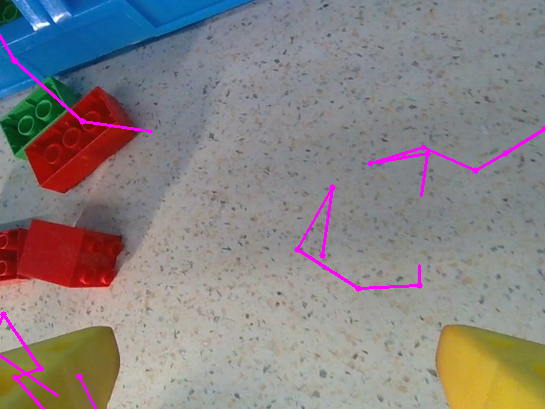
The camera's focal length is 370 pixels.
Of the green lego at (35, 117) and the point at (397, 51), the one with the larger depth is the green lego at (35, 117).
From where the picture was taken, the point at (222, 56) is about twenty-three centimetres away.
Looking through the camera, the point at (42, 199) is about twenty-five centimetres away.
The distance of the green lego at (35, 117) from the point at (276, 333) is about twenty-one centimetres.
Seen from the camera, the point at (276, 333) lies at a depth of nineteen centimetres.
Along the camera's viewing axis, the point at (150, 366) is twenty centimetres out.
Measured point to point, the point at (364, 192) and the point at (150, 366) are fifteen centimetres apart.
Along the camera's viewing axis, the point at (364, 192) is nineteen centimetres out.
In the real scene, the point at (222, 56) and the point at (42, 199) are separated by sixteen centimetres, point to point.
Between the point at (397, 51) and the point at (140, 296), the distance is twenty centimetres.
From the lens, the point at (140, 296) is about twenty-one centimetres away.
